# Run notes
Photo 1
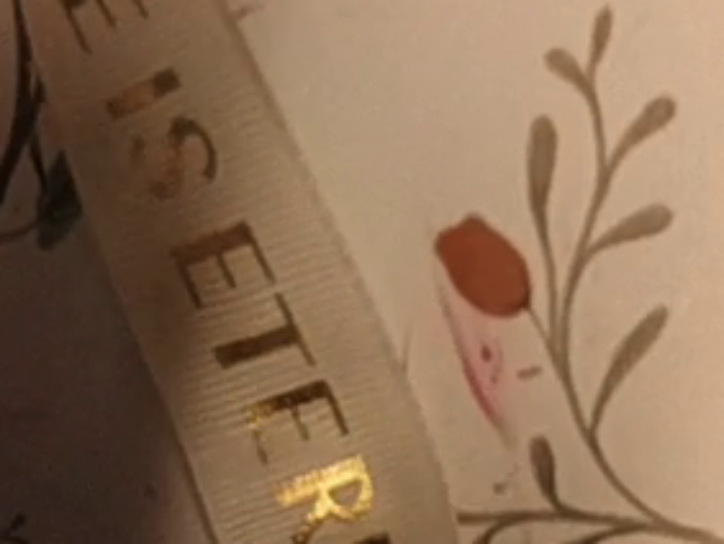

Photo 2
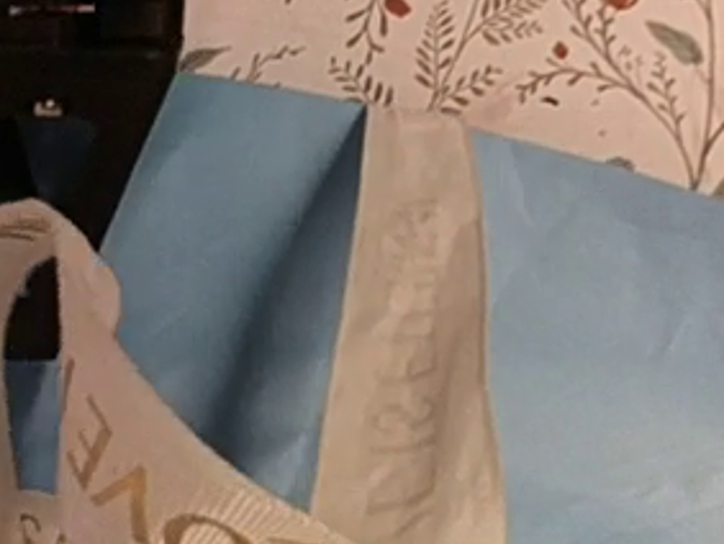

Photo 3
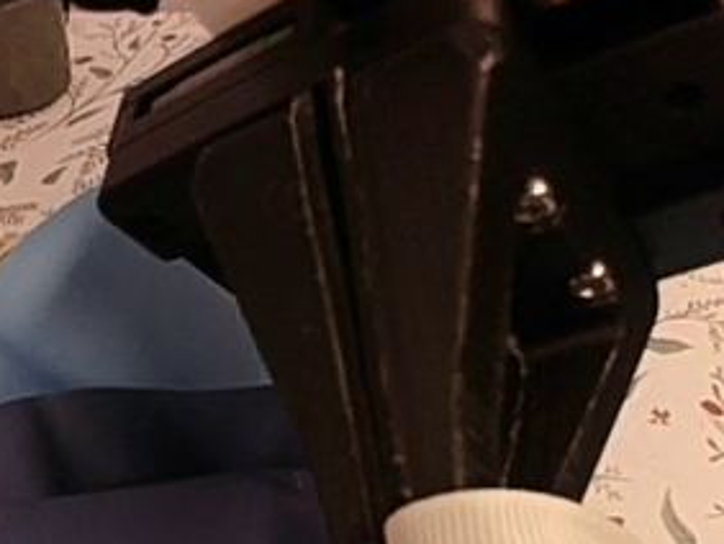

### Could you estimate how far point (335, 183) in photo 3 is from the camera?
109 millimeters

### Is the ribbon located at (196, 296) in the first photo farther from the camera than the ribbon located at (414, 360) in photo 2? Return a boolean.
False

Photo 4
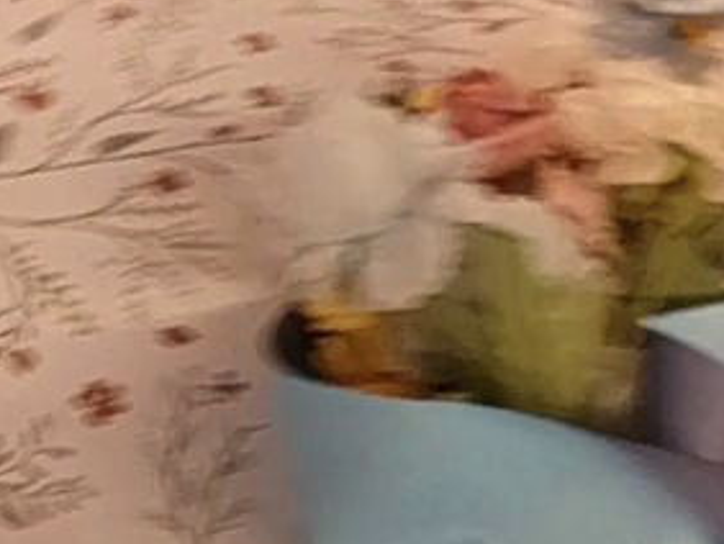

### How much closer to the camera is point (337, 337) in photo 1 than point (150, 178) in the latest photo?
266 millimeters

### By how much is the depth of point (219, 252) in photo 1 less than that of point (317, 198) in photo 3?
23 millimeters

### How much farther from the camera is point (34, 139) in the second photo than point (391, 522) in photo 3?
109 millimeters

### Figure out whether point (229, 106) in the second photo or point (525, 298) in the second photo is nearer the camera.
Point (525, 298) in the second photo

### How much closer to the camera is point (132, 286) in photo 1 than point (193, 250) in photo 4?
250 millimeters

